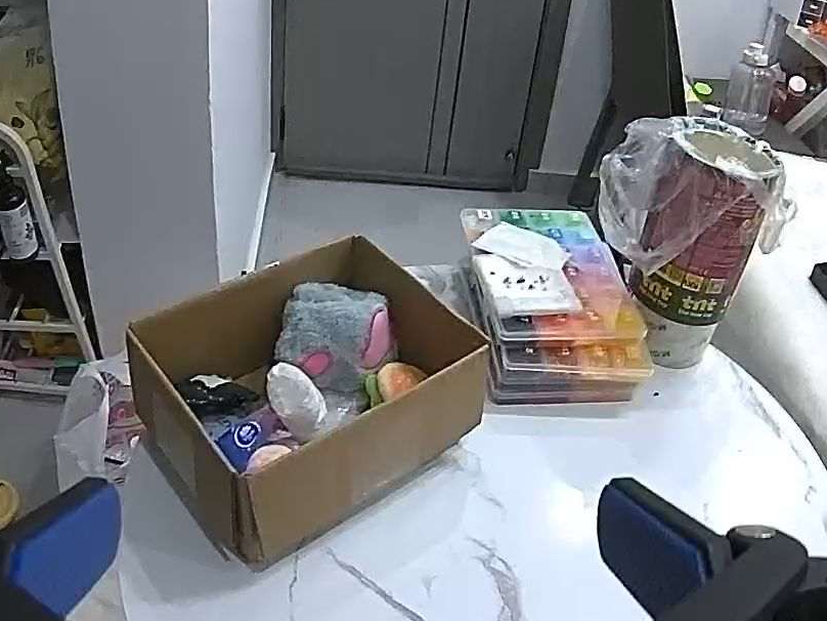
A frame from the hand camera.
Is the 16 cm finger gap too small to fit the cardboard box at [264, 514]?
a. Yes b. No
Answer:
a.
which way must the cardboard box at [264, 514] travel sideways to end up centred in the photo?
a. right b. left
Answer:
a.
